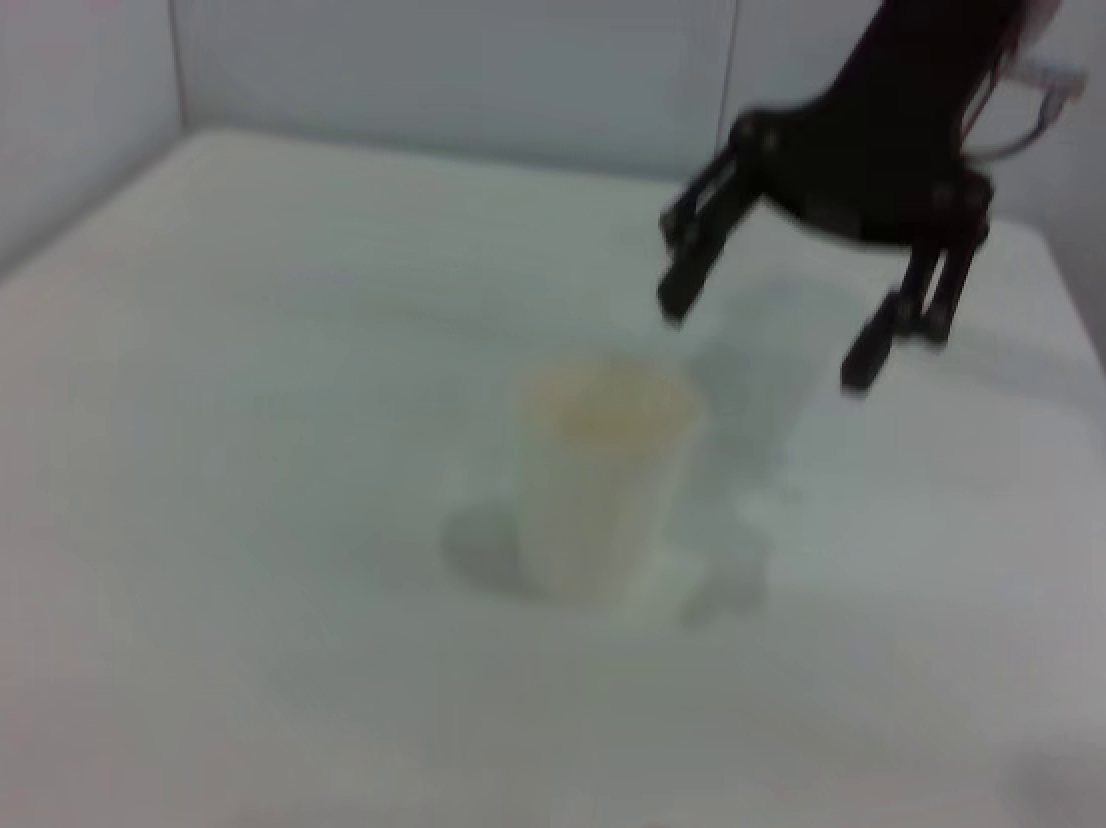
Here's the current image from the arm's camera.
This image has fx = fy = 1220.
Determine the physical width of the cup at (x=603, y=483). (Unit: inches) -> 2.2
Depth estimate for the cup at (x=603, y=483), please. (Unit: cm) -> 42.0
